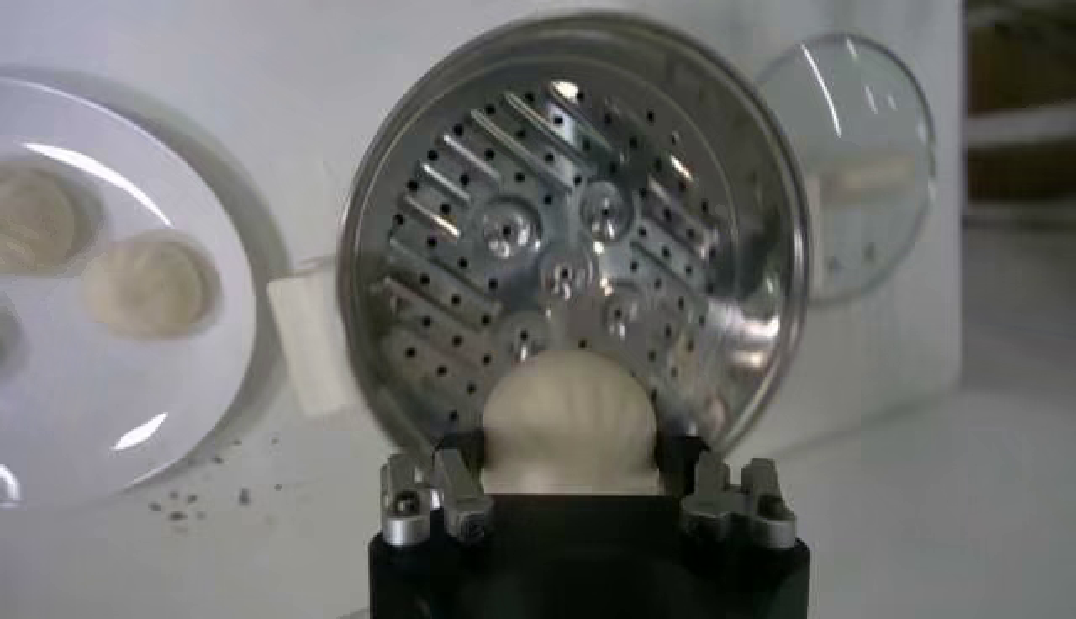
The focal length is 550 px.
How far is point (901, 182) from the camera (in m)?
0.553
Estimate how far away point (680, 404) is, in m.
0.406
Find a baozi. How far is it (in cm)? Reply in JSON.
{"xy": [570, 421], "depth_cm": 21.7}
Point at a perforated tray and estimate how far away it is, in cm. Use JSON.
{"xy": [564, 254], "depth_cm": 38.2}
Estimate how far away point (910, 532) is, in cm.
50.8
